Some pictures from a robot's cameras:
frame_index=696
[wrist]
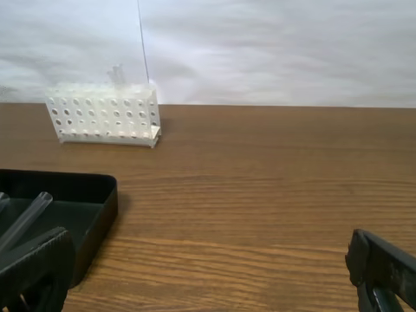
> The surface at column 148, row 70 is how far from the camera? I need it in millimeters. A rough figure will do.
Around 605 mm
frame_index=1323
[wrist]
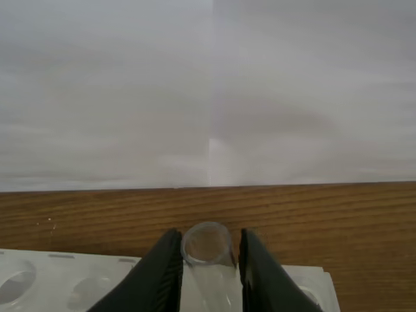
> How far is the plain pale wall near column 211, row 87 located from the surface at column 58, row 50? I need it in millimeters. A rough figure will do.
Around 117 mm
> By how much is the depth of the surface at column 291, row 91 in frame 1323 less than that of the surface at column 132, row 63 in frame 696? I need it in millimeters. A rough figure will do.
368 mm
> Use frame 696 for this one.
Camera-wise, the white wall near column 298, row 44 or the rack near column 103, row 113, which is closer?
The rack
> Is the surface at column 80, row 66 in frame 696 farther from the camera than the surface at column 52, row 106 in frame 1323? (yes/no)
Yes
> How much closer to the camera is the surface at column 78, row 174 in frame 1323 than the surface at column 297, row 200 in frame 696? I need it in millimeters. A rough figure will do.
85 mm
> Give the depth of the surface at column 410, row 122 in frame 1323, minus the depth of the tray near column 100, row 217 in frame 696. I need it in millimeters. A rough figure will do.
-39 mm
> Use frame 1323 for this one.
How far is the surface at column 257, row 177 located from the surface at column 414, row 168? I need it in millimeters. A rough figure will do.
Around 163 mm
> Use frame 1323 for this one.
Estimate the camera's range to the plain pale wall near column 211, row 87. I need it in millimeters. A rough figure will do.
Around 229 mm
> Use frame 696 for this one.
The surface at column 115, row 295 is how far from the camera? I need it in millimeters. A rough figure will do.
Around 260 mm
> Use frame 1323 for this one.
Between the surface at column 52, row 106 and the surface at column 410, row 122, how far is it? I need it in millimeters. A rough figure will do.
Around 315 mm
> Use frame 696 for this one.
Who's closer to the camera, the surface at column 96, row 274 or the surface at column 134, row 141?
The surface at column 96, row 274
